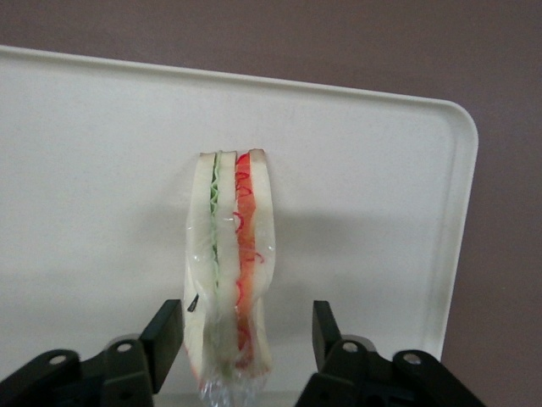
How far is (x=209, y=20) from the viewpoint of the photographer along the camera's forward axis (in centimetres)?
22.5

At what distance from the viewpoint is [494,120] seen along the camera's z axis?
10.37 inches

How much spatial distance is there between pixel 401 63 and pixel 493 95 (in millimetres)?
82

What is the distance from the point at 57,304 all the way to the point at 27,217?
0.218 feet

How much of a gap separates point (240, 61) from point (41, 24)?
0.129 meters

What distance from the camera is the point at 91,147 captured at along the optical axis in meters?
0.225

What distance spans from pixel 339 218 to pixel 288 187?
4.7cm

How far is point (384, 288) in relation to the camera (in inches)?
10.70

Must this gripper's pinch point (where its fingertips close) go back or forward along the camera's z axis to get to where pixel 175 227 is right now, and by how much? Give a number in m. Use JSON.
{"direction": "forward", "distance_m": 0.078}

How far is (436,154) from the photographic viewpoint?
25.8cm

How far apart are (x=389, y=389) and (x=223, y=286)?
9.5cm

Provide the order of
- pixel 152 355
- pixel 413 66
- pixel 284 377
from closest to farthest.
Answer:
pixel 152 355, pixel 413 66, pixel 284 377

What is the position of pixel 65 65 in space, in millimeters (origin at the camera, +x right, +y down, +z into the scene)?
(-137, -94, 215)

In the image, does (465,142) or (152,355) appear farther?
(465,142)

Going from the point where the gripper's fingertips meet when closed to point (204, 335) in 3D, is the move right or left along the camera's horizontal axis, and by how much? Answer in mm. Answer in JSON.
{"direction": "left", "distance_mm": 22}

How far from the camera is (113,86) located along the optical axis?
8.68 inches

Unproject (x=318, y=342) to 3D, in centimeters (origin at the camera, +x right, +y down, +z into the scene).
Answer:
(1.8, 5.4, 13.2)

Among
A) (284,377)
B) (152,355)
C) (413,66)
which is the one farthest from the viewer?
(284,377)

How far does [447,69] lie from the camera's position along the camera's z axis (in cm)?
25.1

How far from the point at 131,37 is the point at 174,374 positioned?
0.250 m

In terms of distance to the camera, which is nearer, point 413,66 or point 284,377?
point 413,66

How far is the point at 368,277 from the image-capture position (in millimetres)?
268

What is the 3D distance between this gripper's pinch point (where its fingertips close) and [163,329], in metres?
0.048

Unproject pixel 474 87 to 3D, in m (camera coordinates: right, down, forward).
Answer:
(0.158, -0.094, 0.256)

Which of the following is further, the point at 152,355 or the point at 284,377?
the point at 284,377

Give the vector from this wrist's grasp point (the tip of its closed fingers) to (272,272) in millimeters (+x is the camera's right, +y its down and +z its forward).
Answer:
(12, -17, 17)

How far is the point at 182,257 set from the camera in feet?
0.806
